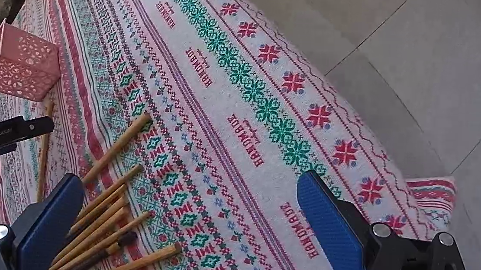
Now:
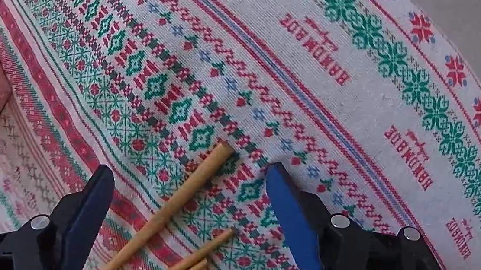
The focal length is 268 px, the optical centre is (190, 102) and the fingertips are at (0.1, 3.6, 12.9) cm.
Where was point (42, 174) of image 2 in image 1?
[62, 128]
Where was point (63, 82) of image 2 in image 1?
[89, 75]
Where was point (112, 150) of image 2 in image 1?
[99, 113]
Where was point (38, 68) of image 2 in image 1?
[78, 65]
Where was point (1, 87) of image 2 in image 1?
[54, 73]
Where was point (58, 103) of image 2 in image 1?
[83, 86]
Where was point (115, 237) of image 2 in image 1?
[86, 167]
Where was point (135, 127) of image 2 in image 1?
[112, 101]
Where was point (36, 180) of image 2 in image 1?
[57, 132]
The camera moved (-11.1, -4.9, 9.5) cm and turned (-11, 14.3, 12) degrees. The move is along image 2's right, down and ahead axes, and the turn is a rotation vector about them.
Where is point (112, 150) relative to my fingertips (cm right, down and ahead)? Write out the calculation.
Same point in image 1: (99, 113)
Lens distortion: small
Corrected for the turn = (99, 113) rotated by (11, -14.3, -12) degrees = (15, 88)
Disparity in x = 15 − 112 = -97 px
Pixels from centre = 15 − 190 = -175 px
Depth = (focal length × move right − pixels from centre × move ahead) / disparity = (268 × (-11.1) − (-175) × 9.5) / (-97) = (-2974.8 − (-1662.5)) / (-97) = -1312.3 / (-97) = 13.5 cm
Right of the camera ≈ -4.1 cm
Down from the camera ≈ 2.5 cm
From the fingertips = (right, down, depth) − fingertips = (-4.1, 2.5, 13.5) − (0.1, 3.6, 12.9) = (-4.2, -1.1, 0.6) cm
Between the fingers? maybe
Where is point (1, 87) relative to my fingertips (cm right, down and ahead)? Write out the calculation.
Same point in image 1: (54, 73)
Lens distortion: too large to triangulate
Depth ≈ 16.2 cm
Right of the camera ≈ -14.0 cm
Down from the camera ≈ -1.1 cm
From the fingertips = (right, down, depth) − fingertips = (-14.0, -1.1, 16.2) − (0.1, 3.6, 12.9) = (-14.1, -4.7, 3.3) cm
Between the fingers? no
